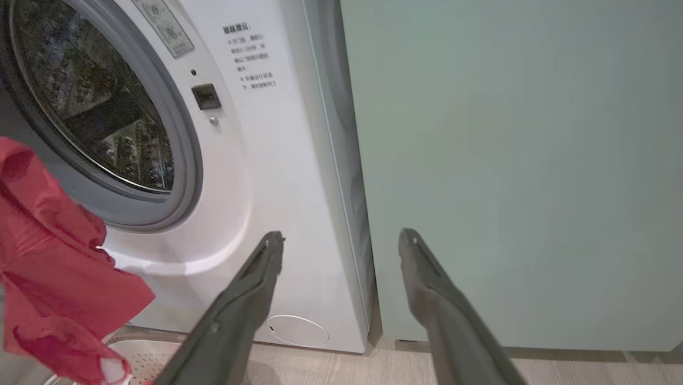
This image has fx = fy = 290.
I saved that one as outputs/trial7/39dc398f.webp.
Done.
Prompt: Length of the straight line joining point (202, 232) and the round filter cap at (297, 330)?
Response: 23.5cm

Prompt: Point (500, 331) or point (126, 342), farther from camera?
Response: point (126, 342)

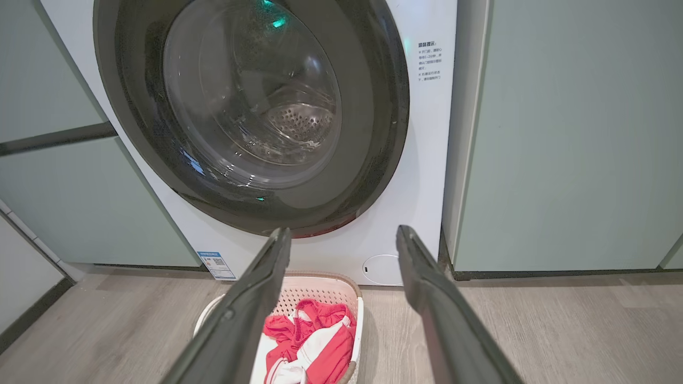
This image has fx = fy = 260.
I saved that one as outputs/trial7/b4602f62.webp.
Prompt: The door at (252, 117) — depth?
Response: 45.9cm

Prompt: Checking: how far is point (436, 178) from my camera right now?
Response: 44.4cm

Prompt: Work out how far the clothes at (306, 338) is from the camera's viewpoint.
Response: 51.8cm

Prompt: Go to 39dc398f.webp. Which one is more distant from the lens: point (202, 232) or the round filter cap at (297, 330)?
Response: the round filter cap at (297, 330)

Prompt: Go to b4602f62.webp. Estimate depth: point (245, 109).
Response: 45.1cm

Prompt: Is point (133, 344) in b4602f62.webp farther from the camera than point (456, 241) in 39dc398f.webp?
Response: yes

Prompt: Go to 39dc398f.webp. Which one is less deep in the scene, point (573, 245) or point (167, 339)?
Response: point (573, 245)

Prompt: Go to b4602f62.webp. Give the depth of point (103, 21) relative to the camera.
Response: 34.6cm

